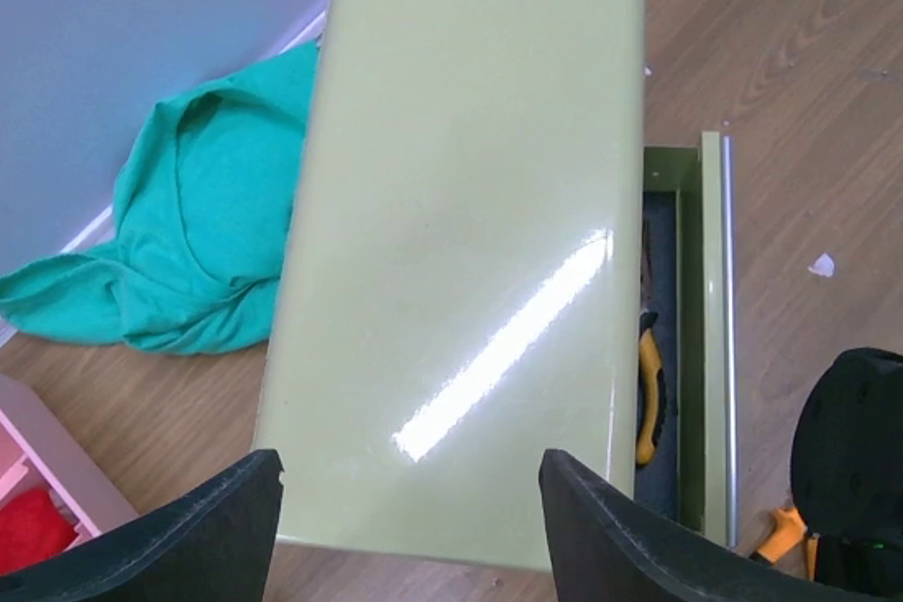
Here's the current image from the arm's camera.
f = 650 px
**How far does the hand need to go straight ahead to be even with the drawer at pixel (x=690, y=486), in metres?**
0.110

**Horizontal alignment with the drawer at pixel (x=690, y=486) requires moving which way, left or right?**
right

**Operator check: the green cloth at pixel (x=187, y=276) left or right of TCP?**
left

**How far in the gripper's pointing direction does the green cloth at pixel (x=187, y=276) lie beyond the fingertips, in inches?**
10.3

